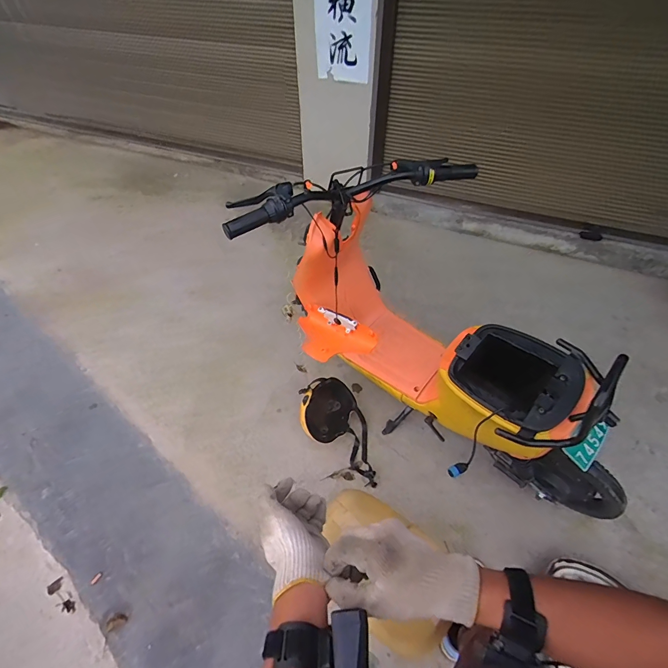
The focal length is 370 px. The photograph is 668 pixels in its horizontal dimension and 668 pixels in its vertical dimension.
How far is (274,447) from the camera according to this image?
4.861ft

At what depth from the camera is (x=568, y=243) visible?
2324 mm

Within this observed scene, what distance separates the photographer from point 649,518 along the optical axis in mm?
1284

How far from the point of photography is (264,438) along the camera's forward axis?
59.14 inches

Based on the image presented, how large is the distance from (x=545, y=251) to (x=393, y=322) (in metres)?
1.55

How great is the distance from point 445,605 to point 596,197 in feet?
7.82

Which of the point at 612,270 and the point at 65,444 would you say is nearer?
the point at 65,444

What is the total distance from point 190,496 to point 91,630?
426mm

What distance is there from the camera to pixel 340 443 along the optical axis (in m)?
1.46

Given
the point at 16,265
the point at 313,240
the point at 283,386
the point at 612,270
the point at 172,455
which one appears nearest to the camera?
the point at 313,240

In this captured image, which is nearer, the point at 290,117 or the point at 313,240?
the point at 313,240

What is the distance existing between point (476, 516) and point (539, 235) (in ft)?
6.06

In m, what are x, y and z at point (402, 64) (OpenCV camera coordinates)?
(0.410, -1.624, 2.210)

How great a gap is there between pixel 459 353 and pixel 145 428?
4.051 feet

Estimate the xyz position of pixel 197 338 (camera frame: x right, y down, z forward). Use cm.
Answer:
(-67.5, 2.0, 181.5)

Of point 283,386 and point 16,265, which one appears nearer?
point 283,386

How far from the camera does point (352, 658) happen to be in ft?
1.11

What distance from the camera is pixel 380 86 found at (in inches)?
79.30

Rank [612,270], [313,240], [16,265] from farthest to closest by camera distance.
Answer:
[612,270] > [16,265] > [313,240]

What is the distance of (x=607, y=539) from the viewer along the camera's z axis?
4.128 feet

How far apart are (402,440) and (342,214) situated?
954 mm

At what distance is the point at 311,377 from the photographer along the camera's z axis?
1681mm

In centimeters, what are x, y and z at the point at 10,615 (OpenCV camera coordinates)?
(-97.3, 84.5, 110.2)
